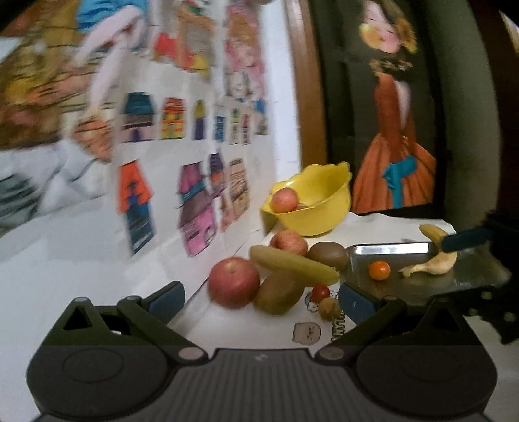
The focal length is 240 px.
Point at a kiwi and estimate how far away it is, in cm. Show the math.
Location: (282, 289)
Edges: (261, 283), (298, 300)
Apparent span = √((298 - 261)² + (300 - 283)²) = 41 px
Physical span ≈ 5.0 cm
Depth = focal length · physical span / apparent span = 240 · 5.0 / 41 = 29.3 cm
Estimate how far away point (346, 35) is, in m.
0.72
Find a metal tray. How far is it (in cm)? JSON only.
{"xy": [404, 254], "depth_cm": 39.7}
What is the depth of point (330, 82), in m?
0.77
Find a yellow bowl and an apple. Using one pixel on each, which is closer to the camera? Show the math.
Yellow bowl: pixel (321, 188), depth ≈ 60.2 cm
Apple: pixel (233, 281), depth ≈ 28.3 cm
Compare the depths: 28.3 < 60.2
Answer: apple
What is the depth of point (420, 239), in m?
0.46
